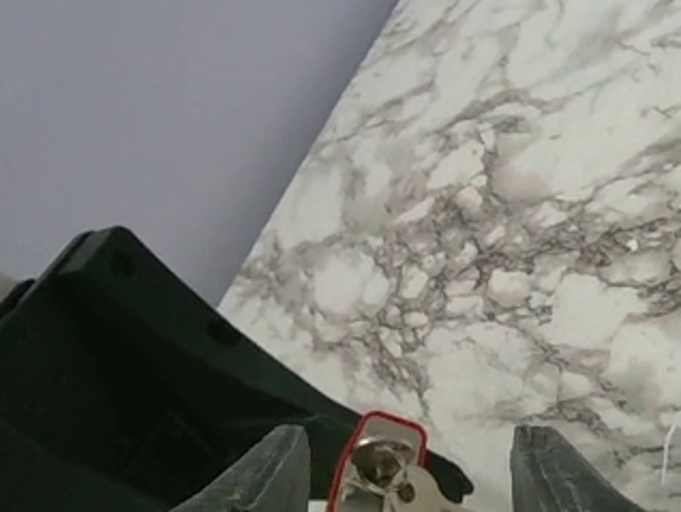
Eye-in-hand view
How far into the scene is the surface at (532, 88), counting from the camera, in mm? 573
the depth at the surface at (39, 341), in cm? 22.7
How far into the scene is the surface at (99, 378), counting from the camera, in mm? 237
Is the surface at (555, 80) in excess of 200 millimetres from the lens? yes
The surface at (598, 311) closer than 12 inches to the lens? no
